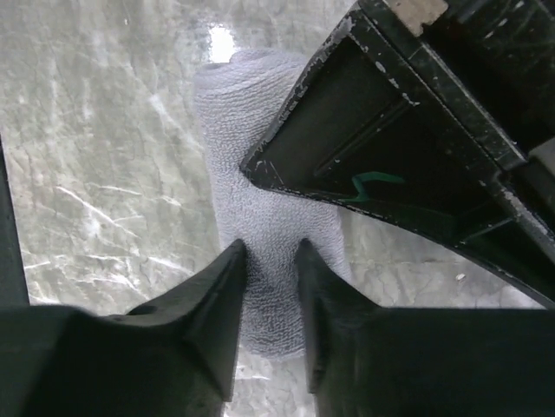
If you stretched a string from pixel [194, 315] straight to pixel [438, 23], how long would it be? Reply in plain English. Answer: The 3D distance between pixel [194, 315] and pixel [438, 23] comes to 7.6 centimetres.
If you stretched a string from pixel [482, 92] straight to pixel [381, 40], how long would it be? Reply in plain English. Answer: The 3D distance between pixel [482, 92] and pixel [381, 40] comes to 2.3 centimetres.
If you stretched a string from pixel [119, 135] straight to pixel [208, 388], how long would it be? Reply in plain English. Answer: The 3D distance between pixel [119, 135] and pixel [208, 388] comes to 14.8 centimetres.
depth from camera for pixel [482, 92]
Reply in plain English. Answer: From the viewpoint of this photo, pixel [482, 92] is 6.7 centimetres away.
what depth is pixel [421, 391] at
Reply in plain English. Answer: Seen from the camera, pixel [421, 391] lies at a depth of 2.9 centimetres.
